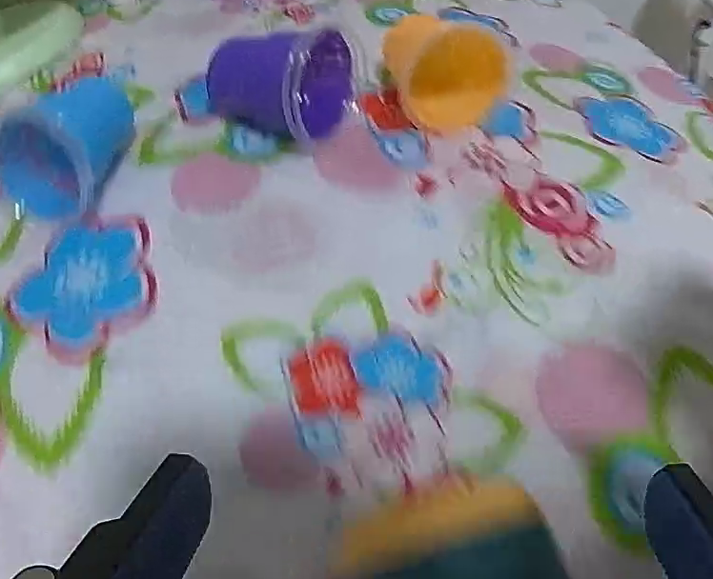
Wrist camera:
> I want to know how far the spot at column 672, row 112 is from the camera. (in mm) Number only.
405
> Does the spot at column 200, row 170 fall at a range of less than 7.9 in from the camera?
No.
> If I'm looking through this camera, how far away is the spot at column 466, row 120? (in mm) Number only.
370
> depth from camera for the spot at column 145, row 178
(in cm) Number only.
33.5
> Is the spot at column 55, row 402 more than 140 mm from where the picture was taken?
Yes.
